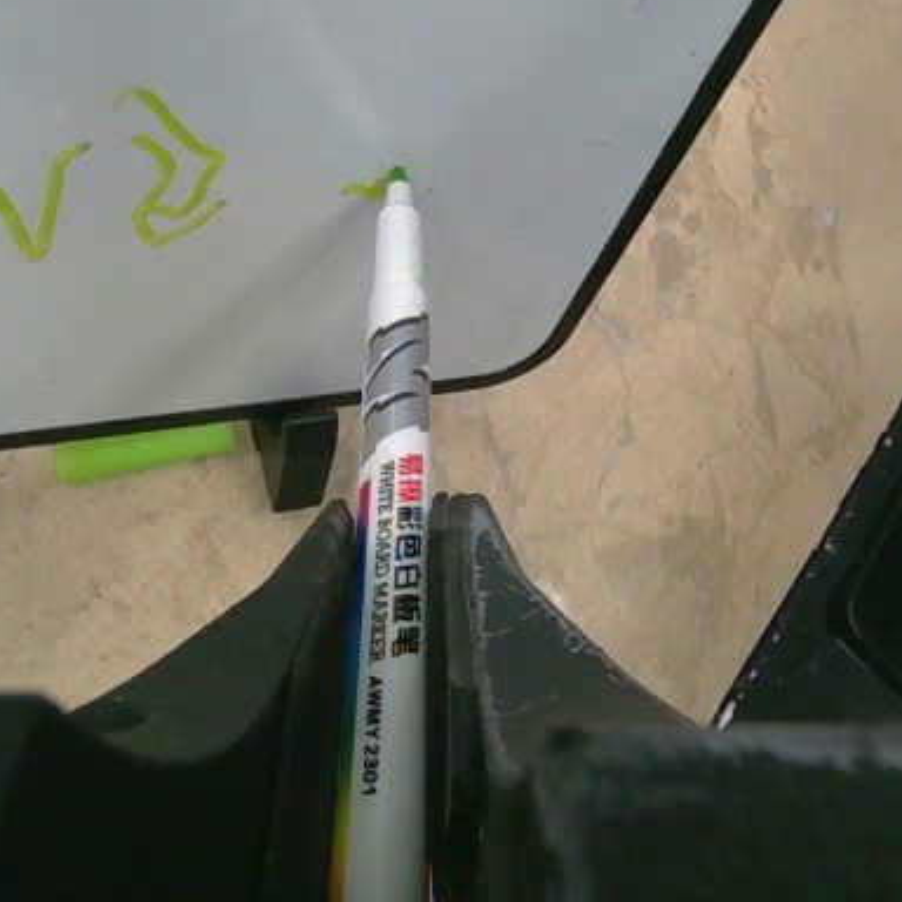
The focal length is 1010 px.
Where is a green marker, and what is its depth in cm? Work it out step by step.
Pixel: (109, 456)
Edge pixels: (57, 467), (235, 434)
Apparent span = sqrt((235 - 57)^2 + (467 - 434)^2) = 181 px
Actual span ≈ 4.2 cm
Depth = focal length * actual span / apparent span = 1010 * 4.2 / 181 = 23.4 cm
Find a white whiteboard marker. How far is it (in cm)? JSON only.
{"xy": [398, 485], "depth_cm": 13.2}
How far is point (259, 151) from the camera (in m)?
0.164
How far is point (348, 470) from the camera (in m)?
0.270
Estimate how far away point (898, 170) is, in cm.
38.8
